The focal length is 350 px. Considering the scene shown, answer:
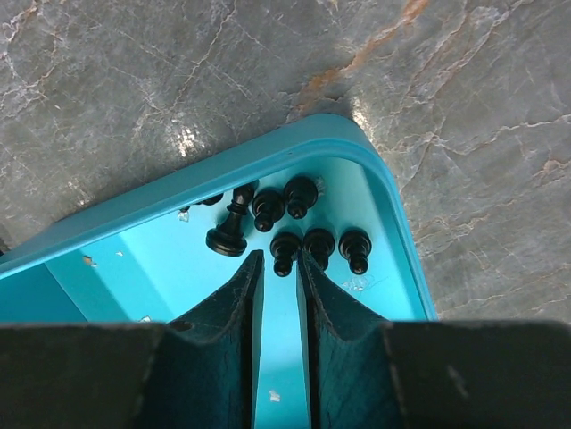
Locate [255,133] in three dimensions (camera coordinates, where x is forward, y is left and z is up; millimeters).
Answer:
(155, 13, 36)

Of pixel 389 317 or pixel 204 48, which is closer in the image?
pixel 204 48

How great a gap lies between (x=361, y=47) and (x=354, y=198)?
0.208 ft

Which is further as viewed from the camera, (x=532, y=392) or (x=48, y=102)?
(x=48, y=102)

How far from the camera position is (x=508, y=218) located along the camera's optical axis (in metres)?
0.16

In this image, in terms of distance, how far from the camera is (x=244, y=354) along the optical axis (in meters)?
0.07

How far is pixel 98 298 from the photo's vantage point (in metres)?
0.20

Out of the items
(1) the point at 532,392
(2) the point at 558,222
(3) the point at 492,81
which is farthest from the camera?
(2) the point at 558,222

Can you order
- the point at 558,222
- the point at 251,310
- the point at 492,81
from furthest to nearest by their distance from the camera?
the point at 558,222, the point at 492,81, the point at 251,310

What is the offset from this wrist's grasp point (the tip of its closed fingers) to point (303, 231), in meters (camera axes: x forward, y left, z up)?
(0.021, -0.012, 0.010)

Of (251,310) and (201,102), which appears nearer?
(251,310)

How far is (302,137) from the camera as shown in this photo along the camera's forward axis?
0.11m

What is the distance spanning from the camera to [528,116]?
0.14 metres

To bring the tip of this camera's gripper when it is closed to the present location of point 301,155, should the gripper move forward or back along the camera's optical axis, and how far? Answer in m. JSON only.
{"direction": "back", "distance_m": 0.052}

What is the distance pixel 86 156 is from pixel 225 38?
8.7cm

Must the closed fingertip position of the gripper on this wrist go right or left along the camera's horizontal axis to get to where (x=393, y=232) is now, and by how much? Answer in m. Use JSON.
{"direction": "right", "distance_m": 0.054}

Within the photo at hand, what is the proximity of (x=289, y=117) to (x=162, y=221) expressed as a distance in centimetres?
8.1

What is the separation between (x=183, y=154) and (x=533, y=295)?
0.19m

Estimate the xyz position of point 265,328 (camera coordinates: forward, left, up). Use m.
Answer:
(0.196, 0.010, -0.064)

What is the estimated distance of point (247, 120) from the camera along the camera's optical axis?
0.501 feet

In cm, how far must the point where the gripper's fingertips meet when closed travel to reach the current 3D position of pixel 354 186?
4.7

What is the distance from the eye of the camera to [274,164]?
100mm

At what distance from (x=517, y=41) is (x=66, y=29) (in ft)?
0.59

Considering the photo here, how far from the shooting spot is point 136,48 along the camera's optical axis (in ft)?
0.47

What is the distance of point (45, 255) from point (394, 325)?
12.6cm

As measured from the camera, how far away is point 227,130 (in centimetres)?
15.5

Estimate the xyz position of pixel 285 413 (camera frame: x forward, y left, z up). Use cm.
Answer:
(22.3, -0.1, -12.8)
